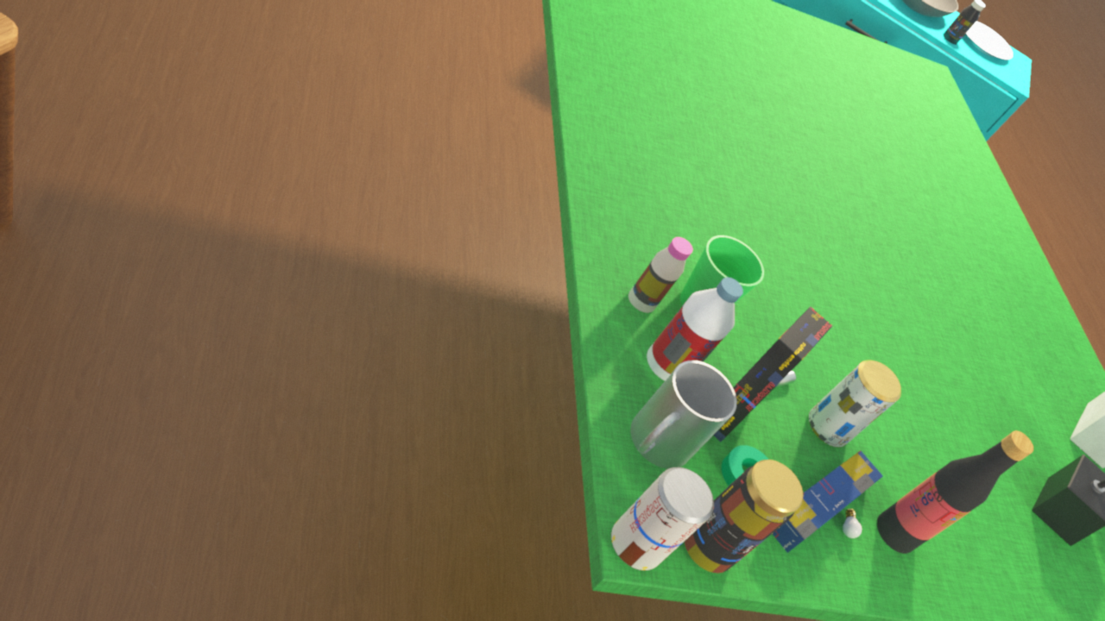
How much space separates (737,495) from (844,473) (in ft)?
0.913

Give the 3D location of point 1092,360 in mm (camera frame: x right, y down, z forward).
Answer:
(969, 89, 1763)

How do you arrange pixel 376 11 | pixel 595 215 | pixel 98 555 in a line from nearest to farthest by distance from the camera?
1. pixel 595 215
2. pixel 98 555
3. pixel 376 11

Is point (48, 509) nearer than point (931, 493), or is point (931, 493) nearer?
point (931, 493)

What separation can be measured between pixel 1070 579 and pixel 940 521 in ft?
1.035

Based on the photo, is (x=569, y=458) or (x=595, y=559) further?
(x=569, y=458)

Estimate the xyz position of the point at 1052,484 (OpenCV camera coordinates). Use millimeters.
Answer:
(737, 256, 1447)

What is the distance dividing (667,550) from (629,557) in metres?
0.046

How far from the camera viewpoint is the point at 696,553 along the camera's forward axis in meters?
1.119

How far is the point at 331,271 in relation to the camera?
7.082ft

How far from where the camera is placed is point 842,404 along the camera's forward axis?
1.298 metres

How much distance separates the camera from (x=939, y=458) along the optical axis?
56.02 inches

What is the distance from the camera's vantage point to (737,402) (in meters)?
1.222

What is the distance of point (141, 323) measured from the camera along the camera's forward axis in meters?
1.889

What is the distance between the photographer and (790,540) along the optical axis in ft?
3.893

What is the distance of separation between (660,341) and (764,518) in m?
0.316

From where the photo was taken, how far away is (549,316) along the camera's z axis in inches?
92.10
